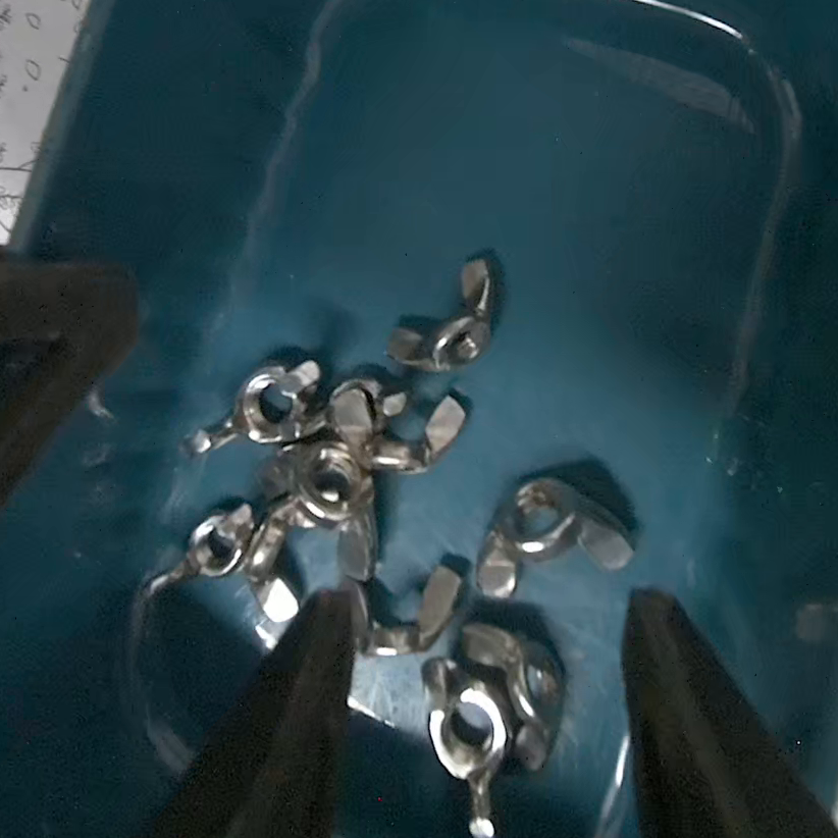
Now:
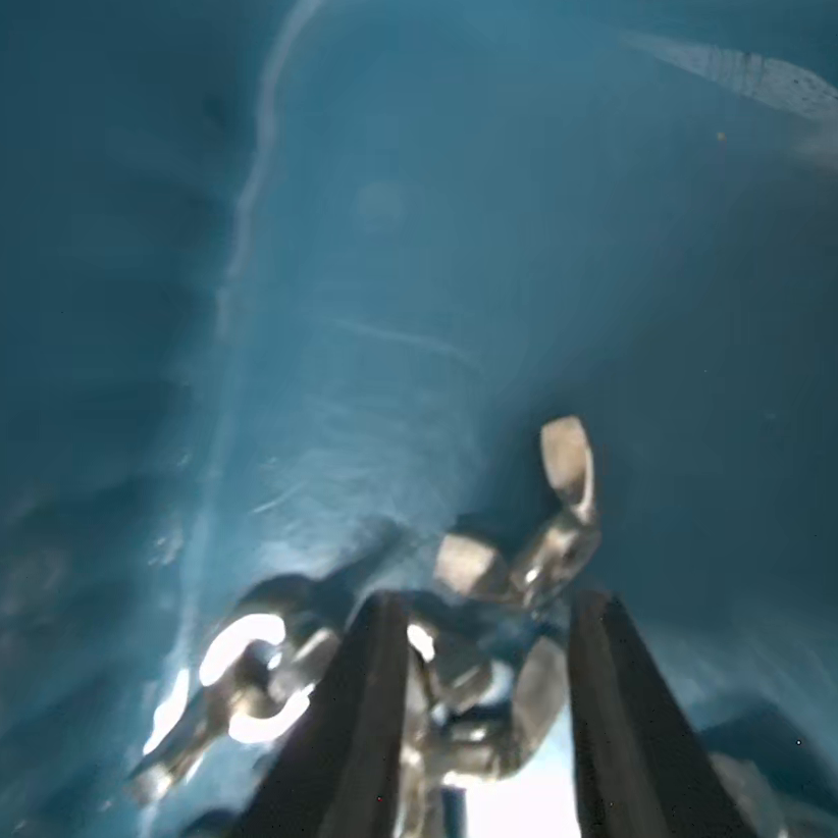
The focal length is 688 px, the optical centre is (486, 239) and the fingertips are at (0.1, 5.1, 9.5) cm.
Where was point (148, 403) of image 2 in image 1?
[219, 223]
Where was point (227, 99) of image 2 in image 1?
[291, 42]
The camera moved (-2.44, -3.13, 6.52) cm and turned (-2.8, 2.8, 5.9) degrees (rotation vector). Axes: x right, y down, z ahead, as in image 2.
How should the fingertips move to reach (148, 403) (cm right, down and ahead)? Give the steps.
Same point in image 1: (219, 223)
Lens distortion: small, but non-square pixels can throw off triangulation
Depth by eye ≈ 11.3 cm
Right of the camera ≈ -5.6 cm
Down from the camera ≈ 2.5 cm
From the fingertips = (right, down, depth) − fingertips = (-5.6, 2.5, 11.3) − (0.1, 5.1, 9.5) = (-5.7, -2.6, 1.8) cm
Between the fingers? no
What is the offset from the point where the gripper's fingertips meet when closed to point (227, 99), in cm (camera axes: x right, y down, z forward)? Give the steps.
Same point in image 1: (291, 42)
Lens distortion: small, but non-square pixels can throw off triangulation
Depth by eye ≈ 11.9 cm
Right of the camera = (x − centre x) × depth ÷ focal length = (227 − 486) × 11.9 ÷ 688 = -4.5 cm
Down from the camera = (y − centre y) × depth ÷ focal length = (99 − 239) × 11.9 ÷ 688 = -2.4 cm
From the fingertips = (right, down, depth) − fingertips = (-4.5, -2.4, 11.9) − (0.1, 5.1, 9.5) = (-4.6, -7.5, 2.4) cm
Between the fingers? no
